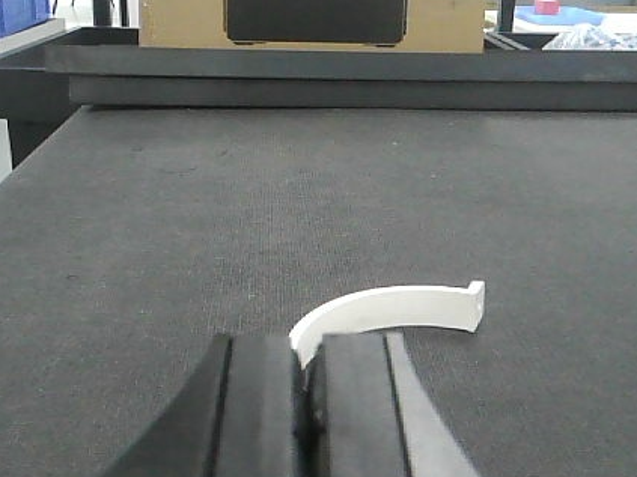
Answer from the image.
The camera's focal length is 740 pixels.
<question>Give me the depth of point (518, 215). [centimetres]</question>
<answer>63.5</answer>
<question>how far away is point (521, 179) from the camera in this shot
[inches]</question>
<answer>28.6</answer>
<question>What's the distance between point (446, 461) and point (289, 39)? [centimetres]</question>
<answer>91.0</answer>
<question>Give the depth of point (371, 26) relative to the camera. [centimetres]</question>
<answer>95.3</answer>
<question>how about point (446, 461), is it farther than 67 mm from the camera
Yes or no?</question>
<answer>Yes.</answer>
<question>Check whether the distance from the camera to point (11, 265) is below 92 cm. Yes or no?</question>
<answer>Yes.</answer>
